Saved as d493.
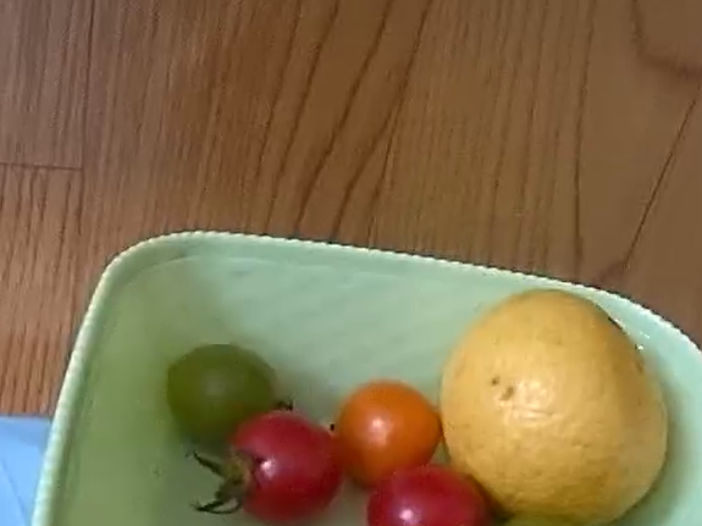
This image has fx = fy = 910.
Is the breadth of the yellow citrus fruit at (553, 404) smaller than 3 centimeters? no
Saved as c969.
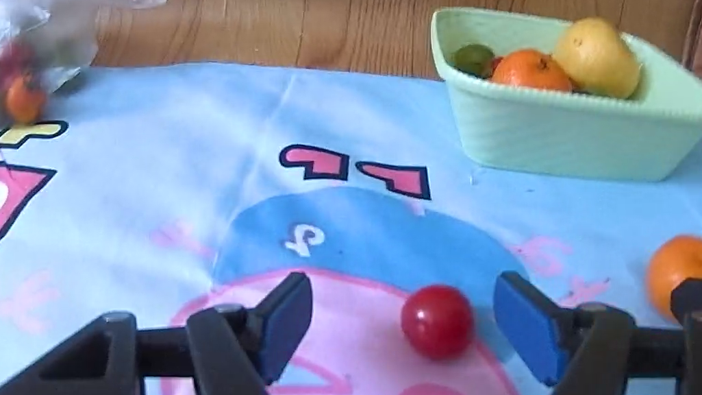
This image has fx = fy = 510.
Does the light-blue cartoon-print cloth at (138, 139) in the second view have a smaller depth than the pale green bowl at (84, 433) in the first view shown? no
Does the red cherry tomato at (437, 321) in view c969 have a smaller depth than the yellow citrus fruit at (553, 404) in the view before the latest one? yes
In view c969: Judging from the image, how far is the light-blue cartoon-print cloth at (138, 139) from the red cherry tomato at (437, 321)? approx. 20.6 centimeters
